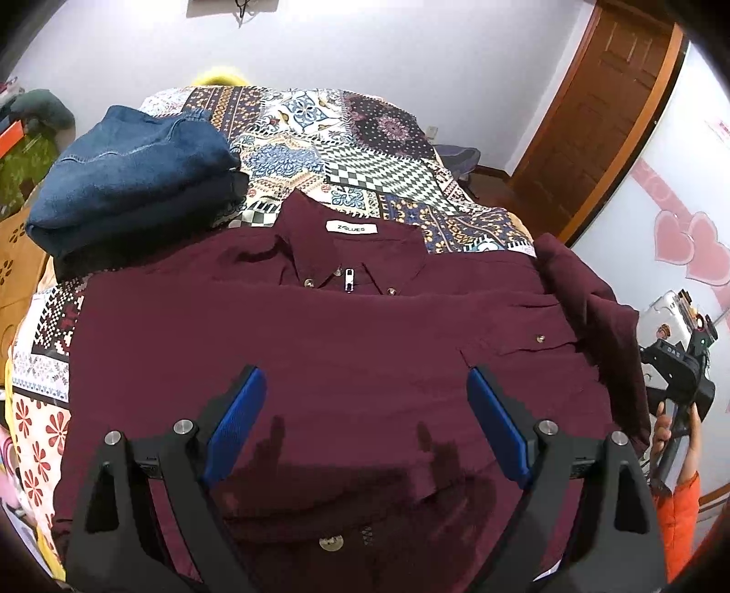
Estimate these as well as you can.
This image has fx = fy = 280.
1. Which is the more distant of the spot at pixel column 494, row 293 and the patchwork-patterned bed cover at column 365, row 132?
The patchwork-patterned bed cover at column 365, row 132
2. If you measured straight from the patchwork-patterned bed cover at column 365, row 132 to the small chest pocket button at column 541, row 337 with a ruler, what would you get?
Around 0.563 m
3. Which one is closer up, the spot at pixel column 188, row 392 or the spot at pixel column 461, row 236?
The spot at pixel column 188, row 392
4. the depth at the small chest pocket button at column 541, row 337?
Around 0.240 m
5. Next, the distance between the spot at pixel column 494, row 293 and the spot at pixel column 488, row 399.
Around 0.215 m
